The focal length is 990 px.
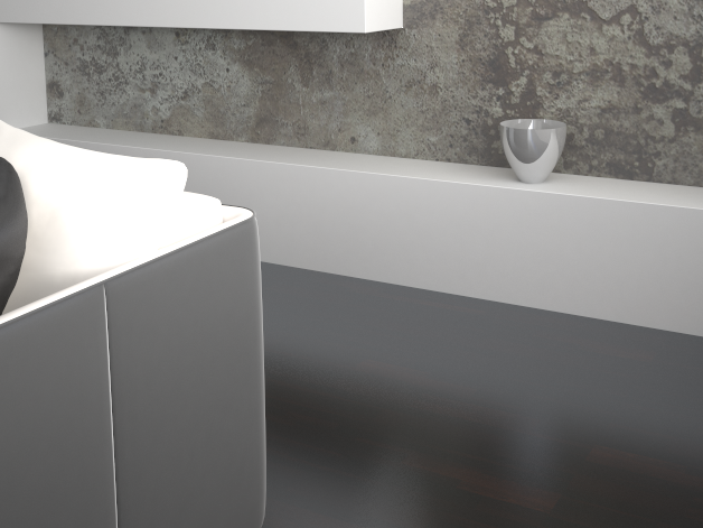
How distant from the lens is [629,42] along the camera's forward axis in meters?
3.12

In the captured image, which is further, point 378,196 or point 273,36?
point 273,36

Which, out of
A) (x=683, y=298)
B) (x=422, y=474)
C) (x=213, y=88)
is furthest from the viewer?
(x=213, y=88)

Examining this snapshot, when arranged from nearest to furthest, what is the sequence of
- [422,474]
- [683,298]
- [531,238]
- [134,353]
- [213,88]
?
[134,353]
[422,474]
[683,298]
[531,238]
[213,88]

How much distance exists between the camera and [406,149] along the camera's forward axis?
3640mm

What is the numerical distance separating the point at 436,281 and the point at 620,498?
134 centimetres

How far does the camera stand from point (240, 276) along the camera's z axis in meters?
1.77

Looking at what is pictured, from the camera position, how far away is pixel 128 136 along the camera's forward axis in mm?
4179

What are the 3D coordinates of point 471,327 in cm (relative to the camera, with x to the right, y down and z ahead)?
(37, 19, 309)

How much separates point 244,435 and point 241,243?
1.16 feet

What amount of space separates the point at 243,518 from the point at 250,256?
482 mm

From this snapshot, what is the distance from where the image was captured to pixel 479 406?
2.58 m

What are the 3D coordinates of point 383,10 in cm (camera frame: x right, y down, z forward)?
(11, -88, 337)

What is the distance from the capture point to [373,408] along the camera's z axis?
101 inches

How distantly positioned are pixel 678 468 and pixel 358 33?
1.98 meters

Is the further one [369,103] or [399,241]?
[369,103]

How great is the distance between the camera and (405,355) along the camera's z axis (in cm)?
289

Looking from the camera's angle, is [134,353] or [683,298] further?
[683,298]

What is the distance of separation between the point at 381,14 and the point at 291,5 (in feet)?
1.06

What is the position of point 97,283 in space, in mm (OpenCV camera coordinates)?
(-366, 26, 1448)

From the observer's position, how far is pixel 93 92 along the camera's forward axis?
4355 mm

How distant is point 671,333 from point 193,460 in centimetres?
179

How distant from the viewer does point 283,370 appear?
2805 millimetres
